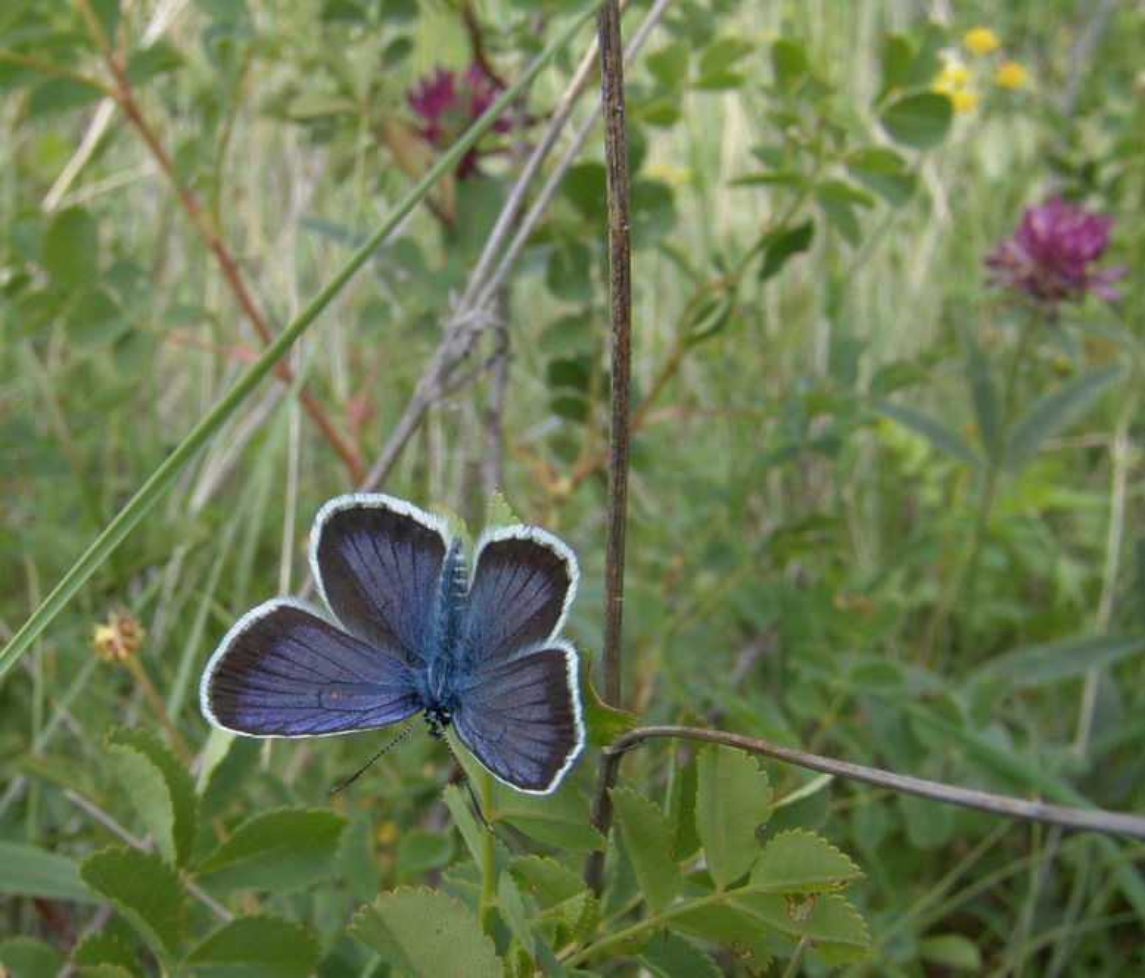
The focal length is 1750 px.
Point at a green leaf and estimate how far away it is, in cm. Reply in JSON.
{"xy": [274, 852], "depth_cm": 15.1}
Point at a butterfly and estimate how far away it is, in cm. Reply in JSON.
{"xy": [414, 641], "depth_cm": 14.6}
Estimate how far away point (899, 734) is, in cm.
22.5
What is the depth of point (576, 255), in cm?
22.5
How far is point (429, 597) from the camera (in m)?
0.148
